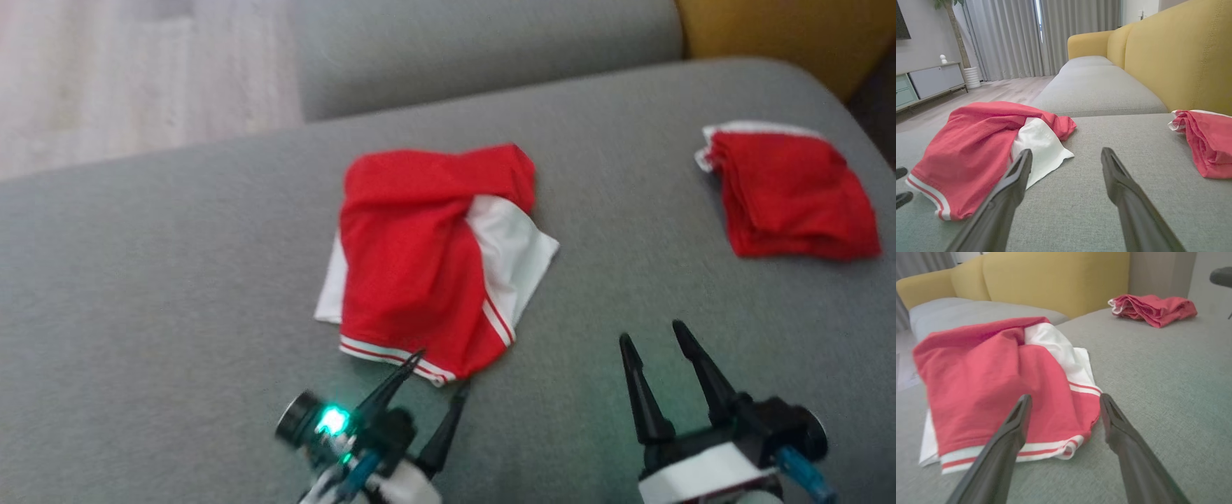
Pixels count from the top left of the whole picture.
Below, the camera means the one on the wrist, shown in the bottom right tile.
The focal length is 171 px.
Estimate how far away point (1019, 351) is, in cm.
19.7
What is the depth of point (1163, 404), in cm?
18.9
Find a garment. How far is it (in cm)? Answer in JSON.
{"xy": [980, 385], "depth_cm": 14.1}
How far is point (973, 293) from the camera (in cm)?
159.6
